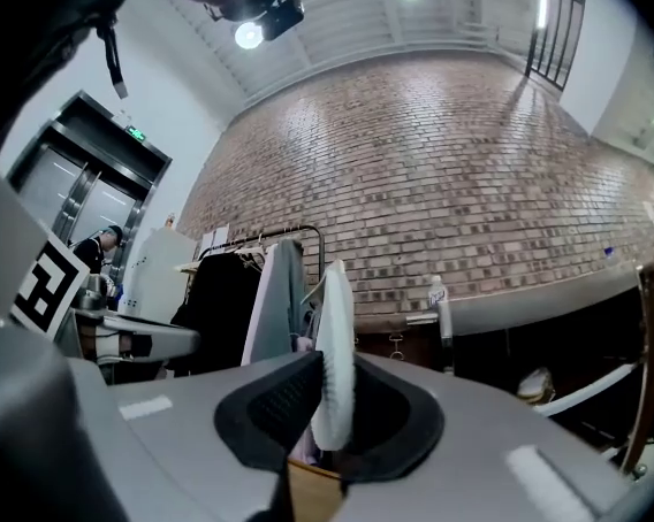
The spot at (206, 127) sits 2.65m from the camera.
Looking through the camera, the spot at (296, 246) is about 0.76m away.
The estimated distance from the spot at (355, 250) to the spot at (281, 212) is 0.68m.
The distance separating the spot at (377, 304) and the spot at (226, 154) is roughly 3.06m.
Between the spot at (305, 137) and the spot at (296, 246), the distance is 1.47m.
In the depth comparison of the spot at (281, 212) and the spot at (305, 137), the closer one is the spot at (281, 212).
